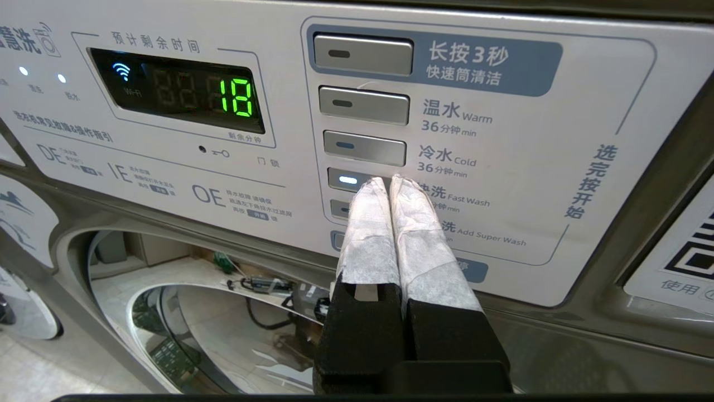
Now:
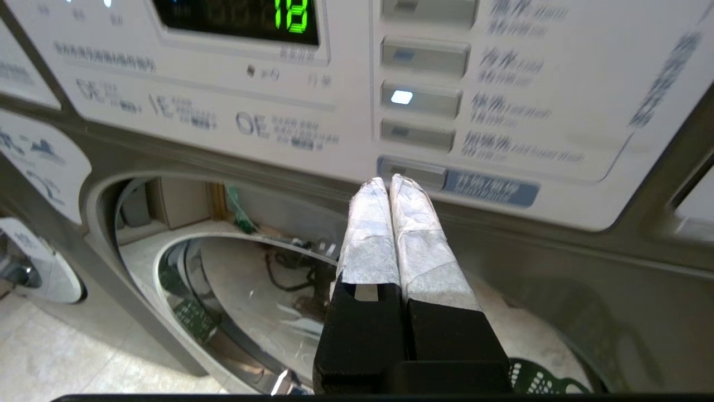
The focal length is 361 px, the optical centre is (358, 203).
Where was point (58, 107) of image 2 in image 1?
[22, 165]
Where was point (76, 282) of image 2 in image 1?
[51, 318]
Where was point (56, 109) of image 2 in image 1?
[21, 167]
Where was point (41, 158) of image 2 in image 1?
[9, 207]
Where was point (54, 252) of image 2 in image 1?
[28, 289]
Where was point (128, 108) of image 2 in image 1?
[89, 172]
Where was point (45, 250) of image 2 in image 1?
[19, 288]
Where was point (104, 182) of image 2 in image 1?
[72, 232]
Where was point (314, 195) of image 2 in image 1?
[270, 257]
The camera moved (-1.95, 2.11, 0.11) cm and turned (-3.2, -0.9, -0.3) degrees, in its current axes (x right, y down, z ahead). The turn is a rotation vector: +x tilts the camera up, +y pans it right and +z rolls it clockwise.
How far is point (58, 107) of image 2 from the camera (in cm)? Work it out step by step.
Same point in image 1: (22, 165)
Lens distortion: small
With the camera's turn undone = (22, 165) rotated by (3.2, 0.9, 0.3) degrees = (30, 143)
Shift in y = 143 - 107 = 36 px
Pixels from centre = 143 - 203 = -60 px
Depth = (focal length · move down - pixels from centre · move ahead) / shift = (361 · 2.11 - (-60) · 0.11) / 36 = (761.71 - (-6.6)) / 36 = 768.31 / 36 = 21.3 cm
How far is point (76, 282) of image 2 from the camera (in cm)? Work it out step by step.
Same point in image 1: (51, 318)
Lens distortion: small
With the camera's turn undone = (51, 318) rotated by (3.2, 0.9, 0.3) degrees = (65, 293)
Shift in x = 65 - 76 = -11 px
Pixels from centre = 65 - 358 = -293 px
Depth = (focal length · move right - pixels from centre · move ahead) / shift = (361 · (-1.95) - (-293) · 0.11) / (-11) = (-703.95 - (-32.23)) / (-11) = -671.72 / (-11) = 61.1 cm
